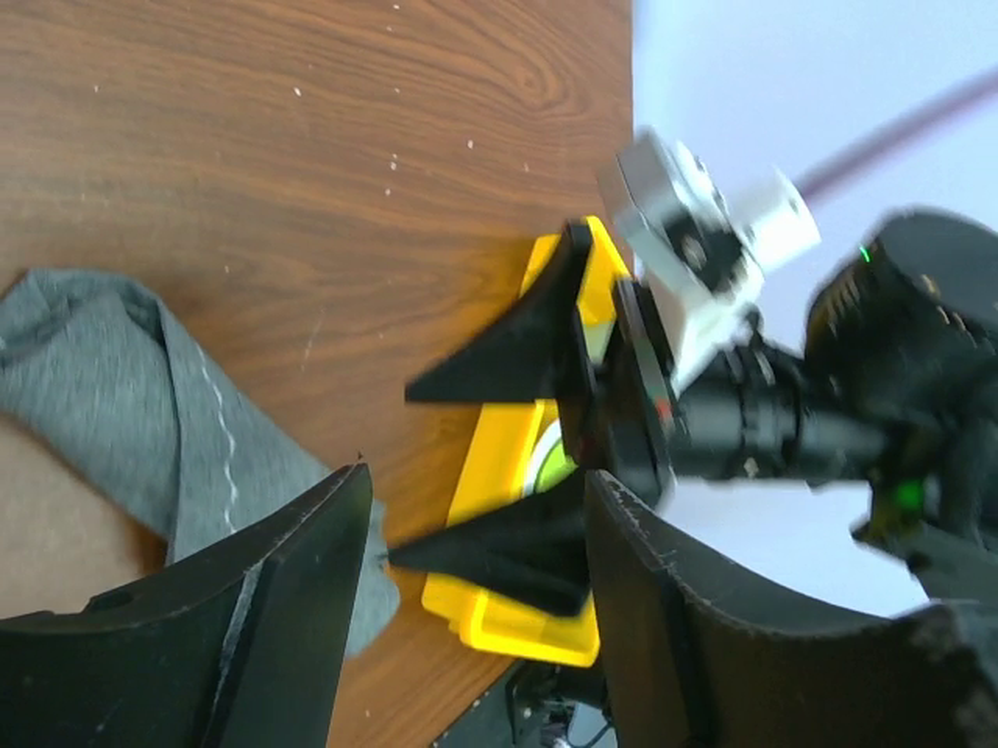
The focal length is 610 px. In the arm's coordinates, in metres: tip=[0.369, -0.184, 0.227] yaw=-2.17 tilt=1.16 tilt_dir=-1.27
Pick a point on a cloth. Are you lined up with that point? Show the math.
Cloth: pixel (105, 374)
Spot straight below the gripper: (129, 427)
Offset right in the image ≈ -0.010 m
Offset up in the image ≈ 0.021 m
Image right, in the arm's axes = (cos(yaw), sin(yaw)) = (cos(-2.17), sin(-2.17)) = (-0.564, -0.826)
Image up, in the arm's axes = (-sin(yaw), cos(yaw)) = (0.826, -0.564)
Move = offset right * image right + offset up * image up = -0.010 * (-0.564, -0.826) + 0.021 * (0.826, -0.564) = (0.023, -0.004) m
New position = tip + move = (0.369, -0.184) + (0.023, -0.004) = (0.392, -0.188) m
Distance to move = sqrt(0.023^2 + (-0.004)^2) = 0.023 m
Lined up (within 0.02 m)? 0.023 >= 0.02, so no
